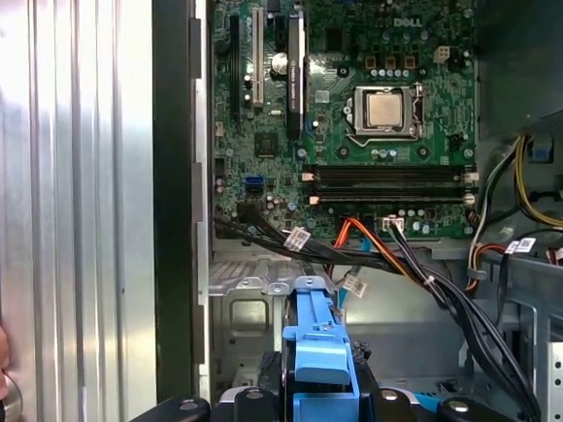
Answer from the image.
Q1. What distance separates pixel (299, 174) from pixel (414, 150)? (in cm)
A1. 11.0 cm

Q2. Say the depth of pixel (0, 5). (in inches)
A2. 14.7 in

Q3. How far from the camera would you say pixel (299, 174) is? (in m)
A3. 0.355 m

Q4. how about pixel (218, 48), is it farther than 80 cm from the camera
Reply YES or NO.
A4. NO

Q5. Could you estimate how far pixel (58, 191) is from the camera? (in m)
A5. 0.372 m

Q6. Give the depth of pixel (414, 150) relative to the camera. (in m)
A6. 0.357 m

